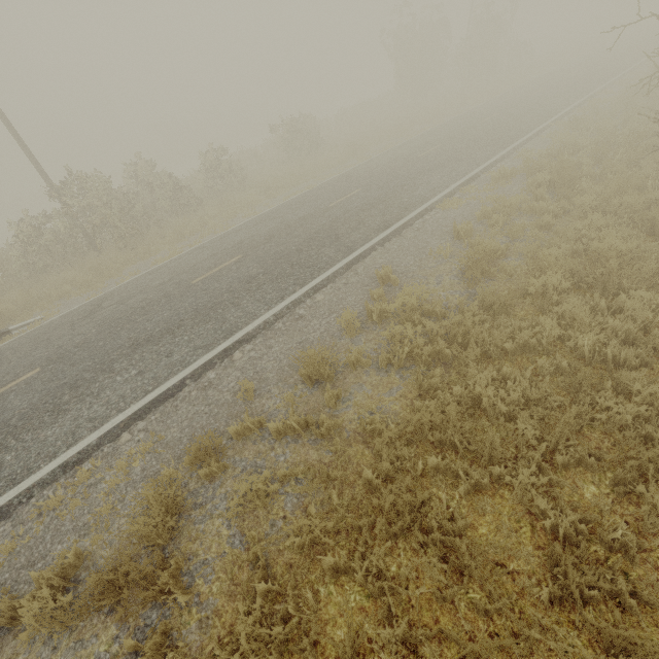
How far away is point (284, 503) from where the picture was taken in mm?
4090

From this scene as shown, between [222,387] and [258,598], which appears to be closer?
[258,598]

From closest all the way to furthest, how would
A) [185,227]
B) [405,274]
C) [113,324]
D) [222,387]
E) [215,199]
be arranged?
[222,387]
[405,274]
[113,324]
[185,227]
[215,199]

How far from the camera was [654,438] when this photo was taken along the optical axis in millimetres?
3633

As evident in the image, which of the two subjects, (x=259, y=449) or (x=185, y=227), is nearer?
(x=259, y=449)

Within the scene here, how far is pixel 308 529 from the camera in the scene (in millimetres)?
3613

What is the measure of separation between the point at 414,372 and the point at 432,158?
12.5 metres

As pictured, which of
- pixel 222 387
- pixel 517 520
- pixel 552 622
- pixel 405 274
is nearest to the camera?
pixel 552 622

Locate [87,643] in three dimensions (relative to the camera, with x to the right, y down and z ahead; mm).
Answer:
(-2494, 3225, 3389)

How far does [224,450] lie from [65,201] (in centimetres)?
1639

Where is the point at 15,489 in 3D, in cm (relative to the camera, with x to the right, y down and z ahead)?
(-484, 247, 509)

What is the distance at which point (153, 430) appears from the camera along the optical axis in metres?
5.59

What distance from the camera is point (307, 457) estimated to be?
4.48 meters

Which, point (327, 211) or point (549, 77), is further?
point (549, 77)

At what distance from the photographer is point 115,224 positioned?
15.3 metres

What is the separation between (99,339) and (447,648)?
9017 mm

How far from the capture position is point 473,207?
9695 mm

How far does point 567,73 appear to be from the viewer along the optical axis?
926 inches

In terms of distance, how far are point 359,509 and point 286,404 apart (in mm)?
1982

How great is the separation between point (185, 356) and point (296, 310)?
252 cm

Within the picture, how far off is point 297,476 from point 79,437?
4119 millimetres

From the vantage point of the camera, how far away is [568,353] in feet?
16.3
